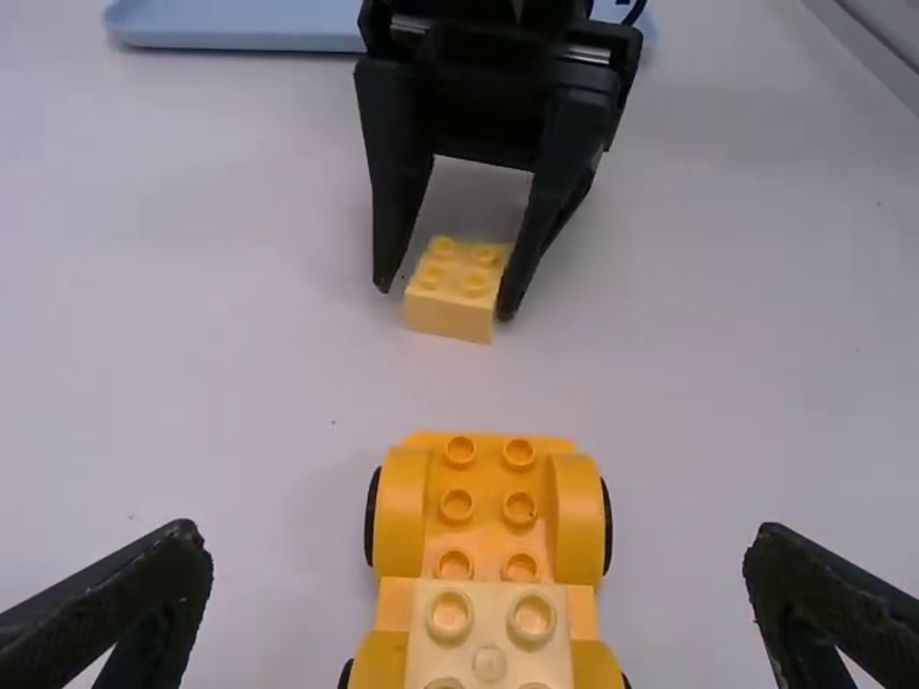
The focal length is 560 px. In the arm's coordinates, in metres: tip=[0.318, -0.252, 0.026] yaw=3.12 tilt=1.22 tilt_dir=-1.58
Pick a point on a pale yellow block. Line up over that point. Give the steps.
Pale yellow block: pixel (491, 639)
Where the gripper would land: (479, 606)
Gap right in the picture ~ 0.002 m
Gap up in the picture ~ -0.006 m
Picture right, in the arm's axes = (cos(yaw), sin(yaw)) = (cos(3.12), sin(3.12)) = (-1.000, 0.022)
Picture up, in the arm's axes = (-sin(yaw), cos(yaw)) = (-0.022, -1.000)
Move = gap right * picture right + gap up * picture up = 0.002 * (-1.000, 0.022) + (-0.006) * (-0.022, -1.000) = (-0.002, 0.006) m
New position = tip + move = (0.318, -0.252) + (-0.002, 0.006) = (0.316, -0.246) m
Length of the move = sqrt((-0.002)**2 + 0.006**2) = 0.006 m
Lined up before moving (within 0.02 m)? 0.006 < 0.02, so yes
